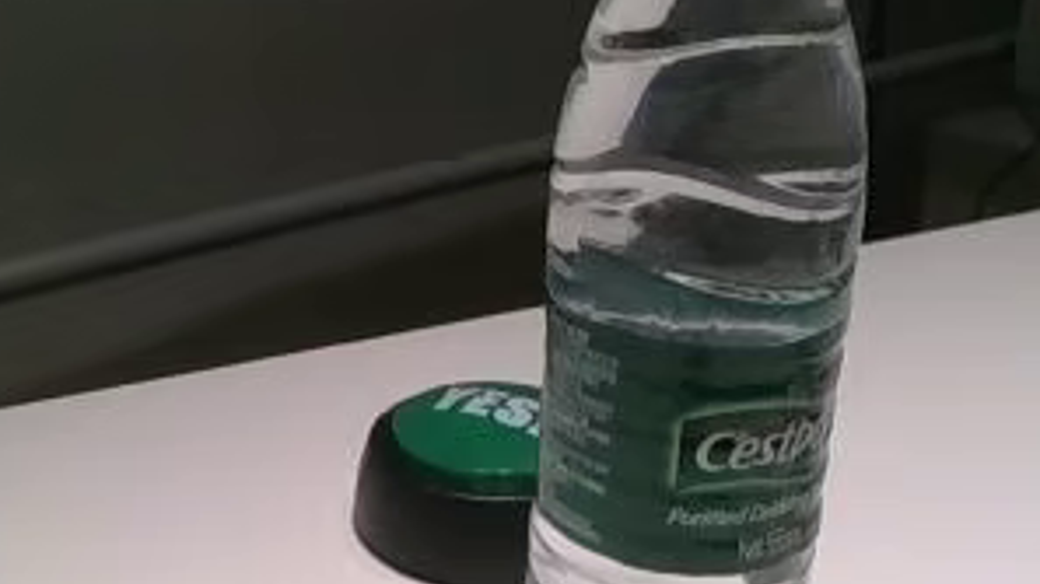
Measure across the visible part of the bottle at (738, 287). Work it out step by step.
Real span: about 6.4 cm
Endpoints: (547, 270), (850, 298)
Span in pixels = sqrt((850 - 547)^2 + (298 - 270)^2) = 304 px
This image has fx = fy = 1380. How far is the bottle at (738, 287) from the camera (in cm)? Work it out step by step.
Depth = focal length * real span / span in pixels = 1380 * 6.4 / 304 = 29.1 cm
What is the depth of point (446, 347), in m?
0.576
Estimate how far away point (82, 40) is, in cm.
97.6
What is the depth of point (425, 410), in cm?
43.6
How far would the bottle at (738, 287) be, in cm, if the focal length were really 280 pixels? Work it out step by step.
Depth = focal length * real span / span in pixels = 280 * 6.4 / 304 = 5.9 cm
